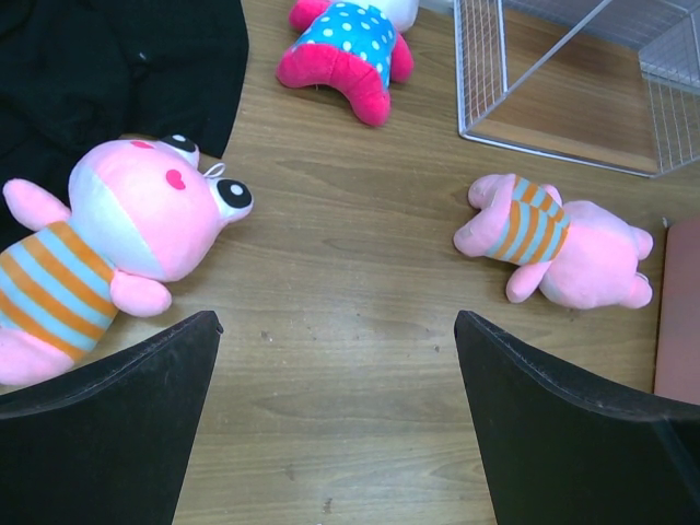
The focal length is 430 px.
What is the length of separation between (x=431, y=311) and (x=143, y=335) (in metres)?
0.262

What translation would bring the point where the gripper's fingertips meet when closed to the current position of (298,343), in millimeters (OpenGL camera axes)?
(-42, -49, -232)

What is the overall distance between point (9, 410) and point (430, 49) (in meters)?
0.534

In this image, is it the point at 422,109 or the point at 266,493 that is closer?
the point at 266,493

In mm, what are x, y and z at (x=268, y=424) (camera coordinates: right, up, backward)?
(-71, -132, -360)

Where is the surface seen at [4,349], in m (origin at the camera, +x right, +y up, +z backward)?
(-0.209, -0.049, -0.254)

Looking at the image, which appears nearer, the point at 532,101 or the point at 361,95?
the point at 361,95

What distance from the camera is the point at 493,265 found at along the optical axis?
1.524 ft

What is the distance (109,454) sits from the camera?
0.279 feet

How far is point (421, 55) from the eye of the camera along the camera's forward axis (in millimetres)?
493

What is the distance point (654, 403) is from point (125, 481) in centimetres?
10.4

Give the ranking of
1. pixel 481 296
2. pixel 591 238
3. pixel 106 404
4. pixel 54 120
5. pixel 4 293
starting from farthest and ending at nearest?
1. pixel 481 296
2. pixel 591 238
3. pixel 54 120
4. pixel 4 293
5. pixel 106 404

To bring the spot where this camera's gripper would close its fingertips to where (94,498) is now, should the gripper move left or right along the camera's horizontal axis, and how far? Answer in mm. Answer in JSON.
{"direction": "left", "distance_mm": 43}

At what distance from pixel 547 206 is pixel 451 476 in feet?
0.889

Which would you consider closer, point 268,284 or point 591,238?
point 268,284

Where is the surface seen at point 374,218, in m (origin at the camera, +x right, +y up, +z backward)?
(0.022, 0.050, -0.431)

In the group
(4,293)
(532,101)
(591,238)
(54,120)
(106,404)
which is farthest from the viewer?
(532,101)

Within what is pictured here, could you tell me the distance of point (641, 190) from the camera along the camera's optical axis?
0.566 meters

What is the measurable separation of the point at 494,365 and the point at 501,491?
0.103 ft

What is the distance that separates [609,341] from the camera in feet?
1.625

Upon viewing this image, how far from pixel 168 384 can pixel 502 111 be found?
1.632ft

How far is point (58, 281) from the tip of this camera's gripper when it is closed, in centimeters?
22.0

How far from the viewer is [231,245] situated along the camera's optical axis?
1.249 ft

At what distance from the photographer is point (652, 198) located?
56.9 centimetres

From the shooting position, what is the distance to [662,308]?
528mm

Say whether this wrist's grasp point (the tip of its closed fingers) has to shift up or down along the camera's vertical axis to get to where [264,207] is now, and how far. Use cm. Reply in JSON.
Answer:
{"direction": "up", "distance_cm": 7.5}

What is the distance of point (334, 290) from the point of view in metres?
0.402
